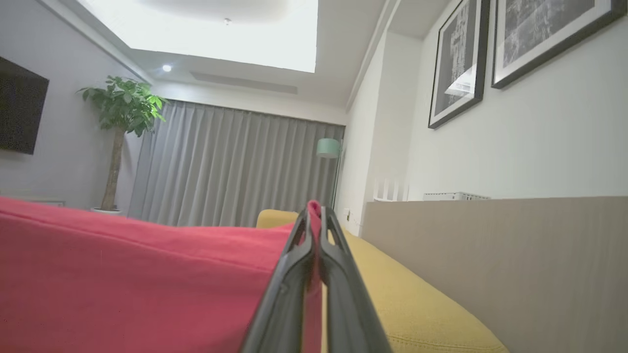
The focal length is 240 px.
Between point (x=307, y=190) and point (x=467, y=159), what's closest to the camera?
Point (x=467, y=159), I think.

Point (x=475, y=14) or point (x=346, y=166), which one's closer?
Point (x=475, y=14) is the nearer one.

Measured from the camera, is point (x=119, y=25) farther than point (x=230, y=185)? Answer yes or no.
No

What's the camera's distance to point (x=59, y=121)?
It's roughly 7.6 ft from the lens.

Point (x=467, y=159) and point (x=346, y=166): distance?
It's about 6.3 ft.

